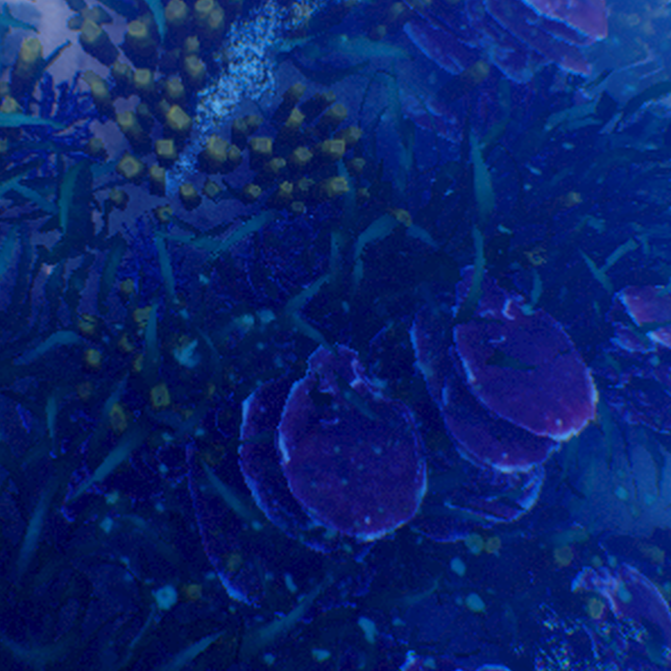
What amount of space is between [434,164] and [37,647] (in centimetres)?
403

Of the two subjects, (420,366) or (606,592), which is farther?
(606,592)

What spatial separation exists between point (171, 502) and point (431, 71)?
3.82 metres

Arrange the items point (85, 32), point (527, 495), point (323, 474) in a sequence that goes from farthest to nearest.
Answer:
point (527, 495) > point (85, 32) > point (323, 474)

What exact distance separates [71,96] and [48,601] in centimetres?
309

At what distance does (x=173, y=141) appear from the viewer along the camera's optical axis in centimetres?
469

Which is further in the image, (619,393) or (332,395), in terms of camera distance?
(619,393)

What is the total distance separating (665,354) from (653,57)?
4418 millimetres

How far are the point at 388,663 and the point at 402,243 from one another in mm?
2693

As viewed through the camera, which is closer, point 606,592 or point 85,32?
point 85,32

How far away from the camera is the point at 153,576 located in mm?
4458

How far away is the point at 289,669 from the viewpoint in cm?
455

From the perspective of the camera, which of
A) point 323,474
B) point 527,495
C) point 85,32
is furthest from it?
point 527,495

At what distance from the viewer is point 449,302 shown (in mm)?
5150

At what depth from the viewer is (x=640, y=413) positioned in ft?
18.9

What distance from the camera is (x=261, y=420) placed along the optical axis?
4.42 meters

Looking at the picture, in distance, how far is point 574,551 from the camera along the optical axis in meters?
5.75

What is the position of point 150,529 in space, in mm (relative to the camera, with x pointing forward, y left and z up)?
(4075, 1041, -1050)

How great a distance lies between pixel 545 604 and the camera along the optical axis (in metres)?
5.40

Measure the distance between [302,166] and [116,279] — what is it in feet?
4.79

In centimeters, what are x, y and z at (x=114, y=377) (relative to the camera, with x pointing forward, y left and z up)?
(426, 133, -23)

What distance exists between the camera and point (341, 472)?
13.8 feet

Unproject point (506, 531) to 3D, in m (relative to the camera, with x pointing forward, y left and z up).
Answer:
(5.42, -1.17, -1.34)
